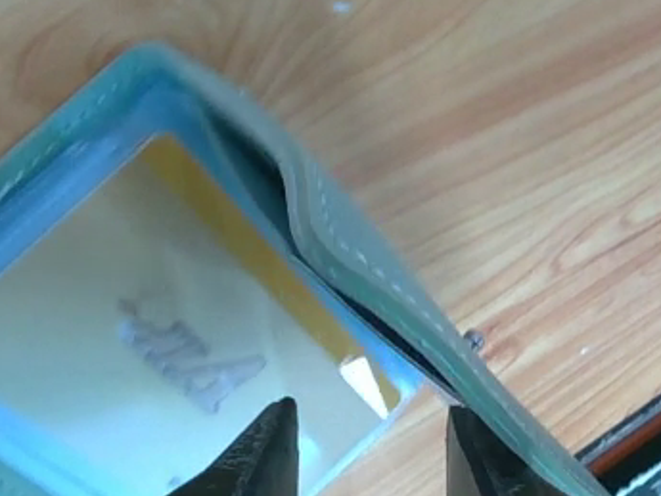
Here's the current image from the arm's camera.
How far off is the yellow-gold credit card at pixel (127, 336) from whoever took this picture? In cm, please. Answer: about 15.7 centimetres
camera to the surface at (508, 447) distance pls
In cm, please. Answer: about 11.8 centimetres
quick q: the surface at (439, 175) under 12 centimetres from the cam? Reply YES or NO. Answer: NO
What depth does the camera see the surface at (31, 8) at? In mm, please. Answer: about 138 millimetres
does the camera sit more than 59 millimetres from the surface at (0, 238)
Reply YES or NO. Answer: YES
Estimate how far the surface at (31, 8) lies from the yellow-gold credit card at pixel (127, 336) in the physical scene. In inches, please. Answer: about 2.3 inches
